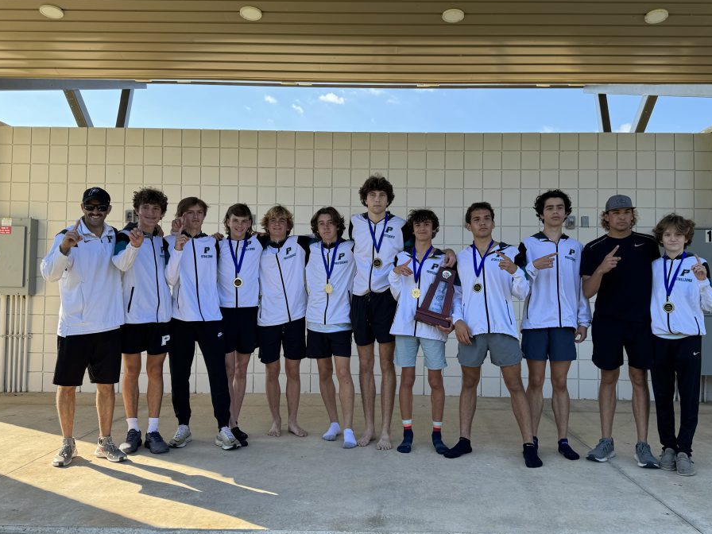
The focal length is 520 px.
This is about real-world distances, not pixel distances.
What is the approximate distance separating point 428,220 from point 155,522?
2495 mm

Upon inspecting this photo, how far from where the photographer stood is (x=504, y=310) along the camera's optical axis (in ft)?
11.7

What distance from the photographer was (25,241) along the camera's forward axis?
6072 mm

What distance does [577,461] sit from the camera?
354 cm

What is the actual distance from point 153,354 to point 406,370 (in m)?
1.90

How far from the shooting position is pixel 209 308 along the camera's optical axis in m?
3.90

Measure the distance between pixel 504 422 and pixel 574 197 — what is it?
2916mm

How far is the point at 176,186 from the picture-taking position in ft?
20.8

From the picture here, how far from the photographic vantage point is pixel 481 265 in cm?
364

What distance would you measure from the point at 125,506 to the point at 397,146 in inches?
186

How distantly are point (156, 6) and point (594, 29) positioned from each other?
13.1 feet

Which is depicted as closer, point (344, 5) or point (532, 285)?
point (532, 285)

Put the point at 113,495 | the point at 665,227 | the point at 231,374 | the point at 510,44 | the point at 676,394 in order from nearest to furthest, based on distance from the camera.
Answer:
the point at 113,495
the point at 665,227
the point at 231,374
the point at 510,44
the point at 676,394

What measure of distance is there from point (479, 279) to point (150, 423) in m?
2.67

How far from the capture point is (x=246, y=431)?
14.4 ft

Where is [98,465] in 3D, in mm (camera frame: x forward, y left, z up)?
(3510, 1718, -1325)

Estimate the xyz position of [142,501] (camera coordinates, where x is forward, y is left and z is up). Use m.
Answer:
(2.85, 1.16, -1.27)

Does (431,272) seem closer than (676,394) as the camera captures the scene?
Yes

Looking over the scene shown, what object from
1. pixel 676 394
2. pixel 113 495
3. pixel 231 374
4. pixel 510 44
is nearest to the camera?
pixel 113 495

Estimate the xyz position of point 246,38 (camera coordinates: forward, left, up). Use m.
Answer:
(5.20, 1.08, 2.27)

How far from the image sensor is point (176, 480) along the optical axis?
10.4ft

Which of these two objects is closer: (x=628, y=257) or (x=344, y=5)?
(x=628, y=257)

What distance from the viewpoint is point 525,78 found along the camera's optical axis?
6.04 meters
